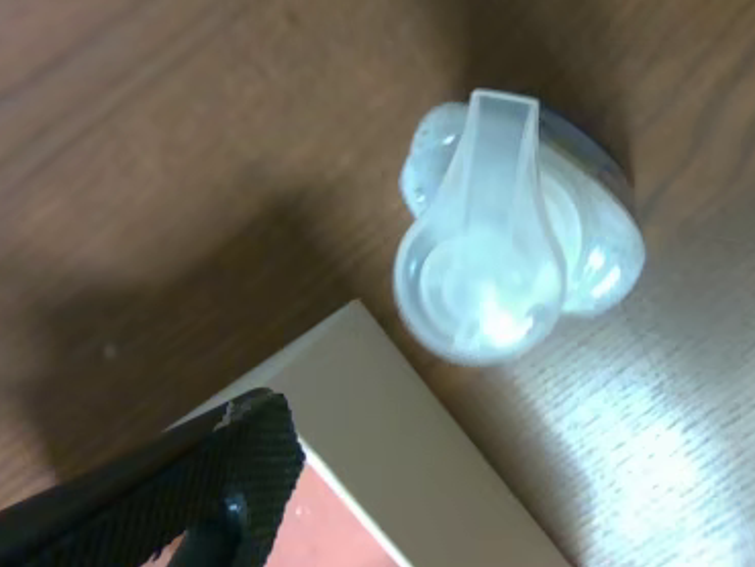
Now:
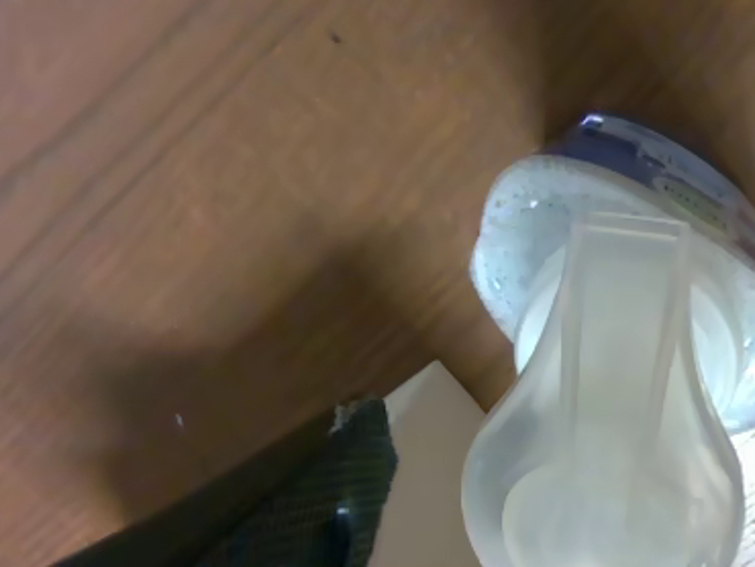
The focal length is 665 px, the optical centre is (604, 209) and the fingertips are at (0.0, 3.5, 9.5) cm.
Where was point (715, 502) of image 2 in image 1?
[554, 277]
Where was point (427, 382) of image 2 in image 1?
[345, 316]
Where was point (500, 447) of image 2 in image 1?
[419, 240]
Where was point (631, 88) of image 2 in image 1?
[535, 77]
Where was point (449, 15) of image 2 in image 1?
[390, 8]
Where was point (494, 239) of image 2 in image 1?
[420, 158]
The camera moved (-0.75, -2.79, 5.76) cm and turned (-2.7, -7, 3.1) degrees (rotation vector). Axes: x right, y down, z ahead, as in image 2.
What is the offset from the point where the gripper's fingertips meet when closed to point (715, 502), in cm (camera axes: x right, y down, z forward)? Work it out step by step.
Same point in image 1: (554, 277)
Lens distortion: small
Corrected for the turn = (554, 277) rotated by (2.7, 7, -3.1) degrees = (638, 246)
Parallax in y = 246 - 502 = -256 px
Pixels from centre = 246 - 209 = 37 px
Depth = (focal length * move down - pixels from centre * move ahead) / parallax = (665 * (-2.79) - 37 * 5.76) / (-256) = (-1855.35 - 213.12) / (-256) = -2068.47 / (-256) = 8.1 cm
Right of the camera = (x - centre x) * depth / focal length = (715 - 604) * 8.1 / 665 = 1.4 cm
Down from the camera = (y - centre y) * depth / focal length = (502 - 209) * 8.1 / 665 = 3.6 cm
From the fingertips = (right, down, depth) - fingertips = (1.4, 3.6, 8.1) - (0.0, 3.5, 9.5) = (1.4, 0.1, -1.4) cm
Between the fingers? yes
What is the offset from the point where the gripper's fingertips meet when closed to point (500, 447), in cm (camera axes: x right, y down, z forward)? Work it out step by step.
Same point in image 1: (419, 240)
Lens distortion: small
Corrected for the turn = (419, 240) rotated by (2.7, 7, -3.1) degrees = (505, 216)
Parallax in y = 216 - 447 = -231 px
Pixels from centre = 216 - 209 = 7 px
Depth = (focal length * move down - pixels from centre * move ahead) / parallax = (665 * (-2.79) - 7 * 5.76) / (-231) = (-1855.35 - 40.32) / (-231) = -1895.67 / (-231) = 8.2 cm
Right of the camera = (x - centre x) * depth / focal length = (500 - 604) * 8.2 / 665 = -1.3 cm
Down from the camera = (y - centre y) * depth / focal length = (447 - 209) * 8.2 / 665 = 2.9 cm
From the fingertips = (right, down, depth) - fingertips = (-1.3, 2.9, 8.2) - (0.0, 3.5, 9.5) = (-1.3, -0.6, -1.3) cm
Between the fingers? yes
